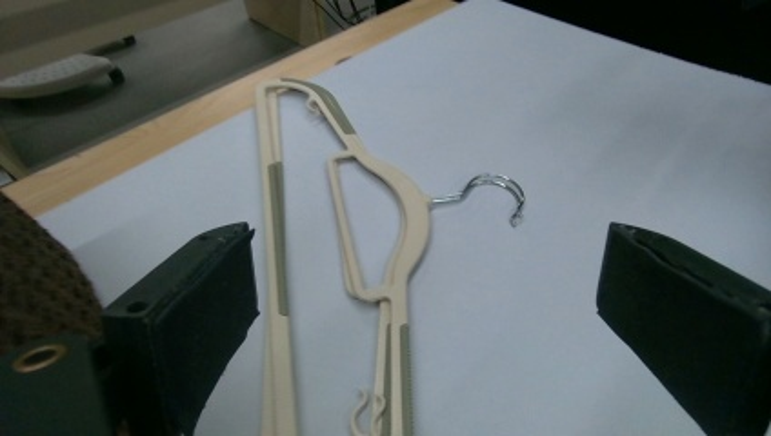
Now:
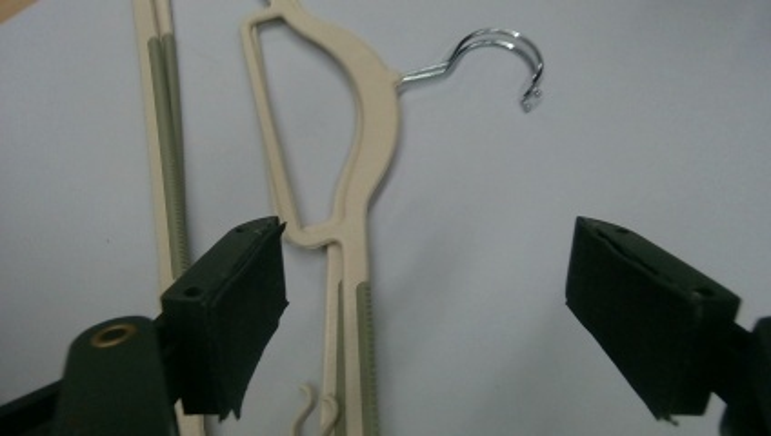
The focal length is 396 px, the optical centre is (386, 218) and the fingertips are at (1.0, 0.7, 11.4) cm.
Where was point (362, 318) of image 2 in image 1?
[403, 346]
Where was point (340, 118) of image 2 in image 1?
[391, 222]
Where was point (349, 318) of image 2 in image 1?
[394, 347]
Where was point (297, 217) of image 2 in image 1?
[361, 282]
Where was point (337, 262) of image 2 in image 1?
[387, 312]
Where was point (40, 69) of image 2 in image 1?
[194, 179]
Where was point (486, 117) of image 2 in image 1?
[487, 228]
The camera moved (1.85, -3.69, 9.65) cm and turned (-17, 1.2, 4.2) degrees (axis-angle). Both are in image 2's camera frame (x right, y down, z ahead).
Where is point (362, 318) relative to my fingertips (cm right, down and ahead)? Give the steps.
Match in image 1: (403, 346)
Lens distortion: small
Without the rotation = (403, 346) rotated by (17, -1.2, -4.2) degrees = (399, 223)
Parallax in y = 223 - 318 = -95 px
Pixels from centre = 223 - 218 = 5 px
Depth = (focal length · move down - pixels from centre · move ahead) / parallax = (396 · (-3.69) - 5 · 9.65) / (-95) = (-1461.24 - 48.25) / (-95) = -1509.49 / (-95) = 15.9 cm
Right of the camera = (x - centre x) · depth / focal length = (362 - 386) · 15.9 / 396 = -1.0 cm
Down from the camera = (y - centre y) · depth / focal length = (318 - 218) · 15.9 / 396 = 4.0 cm
From the fingertips = (right, down, depth) - fingertips = (-1.0, 4.0, 15.9) - (1.0, 0.7, 11.4) = (-2.0, 3.3, 4.5) cm
Would closing now pinch that exact spot? no
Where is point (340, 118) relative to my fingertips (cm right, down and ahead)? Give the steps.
Match in image 1: (391, 222)
Lens distortion: small
Without the rotation = (391, 222) rotated by (17, -1.2, -4.2) degrees = (379, 101)
Parallax in x = 379 - 340 = 39 px
Pixels from centre = 379 - 386 = -7 px
Depth = (focal length · move right - pixels from centre · move ahead) / parallax = (396 · 1.85 - (-7) · 9.65) / 39 = (732.6 - (-67.55)) / 39 = 800.15 / 39 = 20.5 cm
Right of the camera = (x - centre x) · depth / focal length = (340 - 386) · 20.5 / 396 = -2.4 cm
Down from the camera = (y - centre y) · depth / focal length = (118 - 218) · 20.5 / 396 = -5.2 cm
From the fingertips = (right, down, depth) - fingertips = (-2.4, -5.2, 20.5) - (1.0, 0.7, 11.4) = (-3.4, -5.9, 9.1) cm
Would closing now pinch that exact spot? no
